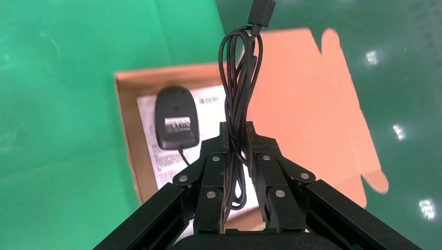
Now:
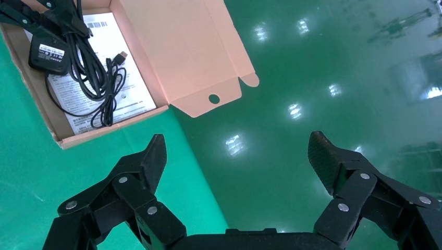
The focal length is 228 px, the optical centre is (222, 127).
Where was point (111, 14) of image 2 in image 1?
[222, 88]
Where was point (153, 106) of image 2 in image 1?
[256, 204]
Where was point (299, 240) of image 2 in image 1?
on the gripper
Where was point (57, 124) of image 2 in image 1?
hidden
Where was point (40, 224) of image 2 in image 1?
out of view
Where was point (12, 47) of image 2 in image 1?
[125, 131]
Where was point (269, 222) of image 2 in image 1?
out of view
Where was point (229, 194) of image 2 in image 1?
out of view
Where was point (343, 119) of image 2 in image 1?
out of view
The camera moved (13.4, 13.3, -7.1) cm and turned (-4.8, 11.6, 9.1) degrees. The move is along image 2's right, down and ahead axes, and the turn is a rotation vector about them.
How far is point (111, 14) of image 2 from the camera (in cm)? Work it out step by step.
Match in image 1: (222, 88)
Lens distortion: small
Corrected for the turn = (222, 88) rotated by (4.8, -11.6, -9.1) degrees = (167, 71)
Shift in y = 71 - 14 = 57 px
Pixels from centre = 71 - 127 = -56 px
Depth = (focal length · move down - pixels from centre · move ahead) / shift = (228 · 13.3 - (-56) · (-7.1)) / 57 = (3032.4 - 397.6) / 57 = 2634.8 / 57 = 46.2 cm
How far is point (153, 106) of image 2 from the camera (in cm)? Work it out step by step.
Match in image 1: (256, 204)
Lens distortion: small
Corrected for the turn = (256, 204) rotated by (4.8, -11.6, -9.1) degrees = (219, 180)
Shift in y = 180 - 106 = 74 px
Pixels from centre = 180 - 127 = 53 px
Depth = (focal length · move down - pixels from centre · move ahead) / shift = (228 · 13.3 - 53 · (-7.1)) / 74 = (3032.4 - (-376.3)) / 74 = 3408.7 / 74 = 46.1 cm
